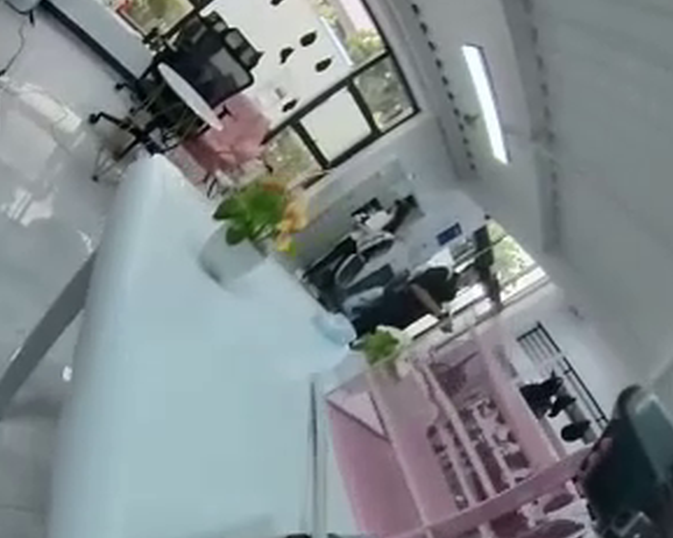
quick q: the spot at pixel <408, 189> under 2 m from the cam?
1: Yes 2: No
Answer:
2
How far into the scene is the spot at pixel <369, 64>, counting from the camera?
1: 4.64 m 2: 9.21 m 3: 2.34 m 4: 18.28 m
Answer:
1
Does the camera see the spot at pixel <604, 140> from a shorter distance than the spot at pixel <331, 257>?
1: Yes 2: No
Answer:
1
Estimate the true distance between the spot at pixel <248, 471> and the spot at pixel <408, 189>.
1: 5.05 m 2: 2.80 m
Answer:
1
How far away from the viewer does the spot at pixel <248, 471> sit?
1: 0.48 m 2: 0.15 m 3: 0.27 m 4: 0.87 m
Answer:
3
Camera distance of the spot at pixel <115, 159>?
1: 3.52 m 2: 2.18 m 3: 1.35 m 4: 0.84 m
Answer:
2
What is the true 3D distance from the spot at pixel <175, 180> to the spot at pixel <604, 140>?
1: 5.63 m 2: 1.75 m 3: 3.14 m 4: 10.09 m
Answer:
3
